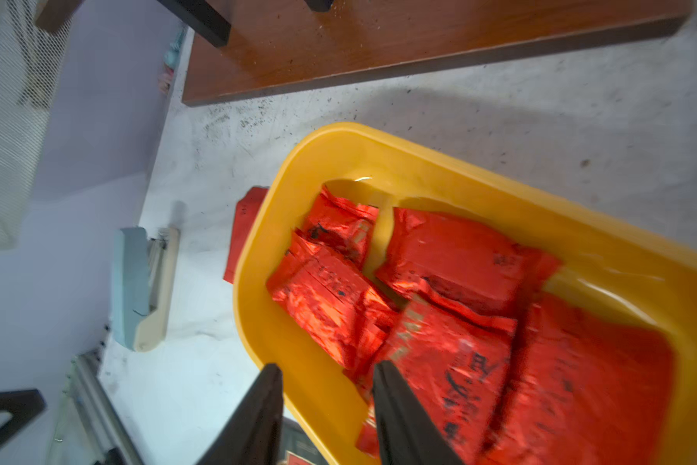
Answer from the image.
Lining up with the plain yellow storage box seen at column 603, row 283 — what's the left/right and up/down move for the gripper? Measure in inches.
right by 5.8 inches, up by 0.0 inches
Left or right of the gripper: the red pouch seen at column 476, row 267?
right
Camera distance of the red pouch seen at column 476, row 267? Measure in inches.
around 6.0 inches
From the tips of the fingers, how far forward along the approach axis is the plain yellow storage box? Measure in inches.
around 2.0 inches
